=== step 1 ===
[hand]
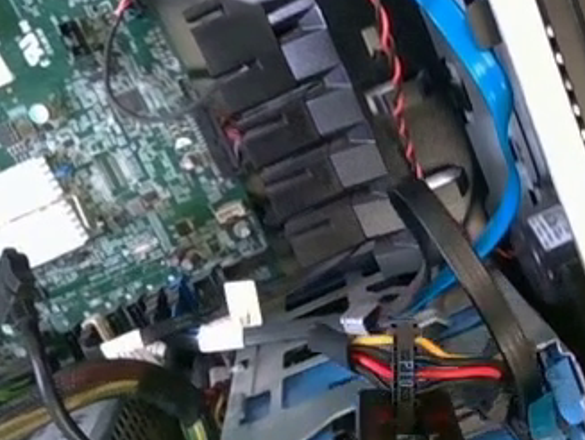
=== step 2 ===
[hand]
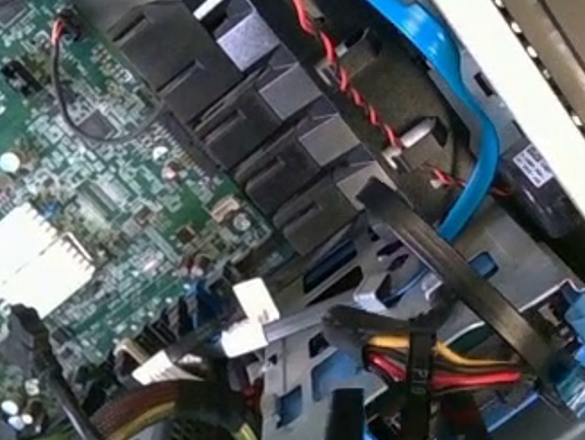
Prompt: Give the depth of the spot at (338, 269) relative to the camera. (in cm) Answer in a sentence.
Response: Its depth is about 27.6 cm.

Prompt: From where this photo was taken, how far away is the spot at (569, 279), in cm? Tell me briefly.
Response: Maybe 19.2 cm.

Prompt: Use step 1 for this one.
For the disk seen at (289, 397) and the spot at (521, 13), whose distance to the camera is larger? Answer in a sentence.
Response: The disk seen at (289, 397) sits farther back.

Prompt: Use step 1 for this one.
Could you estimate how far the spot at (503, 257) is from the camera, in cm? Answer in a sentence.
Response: It's roughly 25.0 cm from the lens.

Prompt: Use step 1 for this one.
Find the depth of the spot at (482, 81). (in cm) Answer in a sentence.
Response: The spot at (482, 81) sits about 17.4 cm away.

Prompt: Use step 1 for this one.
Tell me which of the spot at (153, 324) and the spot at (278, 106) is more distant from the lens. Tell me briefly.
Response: The spot at (153, 324), I'd say.

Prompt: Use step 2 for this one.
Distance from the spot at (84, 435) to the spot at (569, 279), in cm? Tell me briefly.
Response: roughly 18.0 cm

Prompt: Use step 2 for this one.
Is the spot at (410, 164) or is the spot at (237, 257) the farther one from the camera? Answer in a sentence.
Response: That would be the spot at (237, 257).

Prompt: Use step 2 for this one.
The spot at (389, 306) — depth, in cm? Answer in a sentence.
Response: I'd say 24.8 cm.

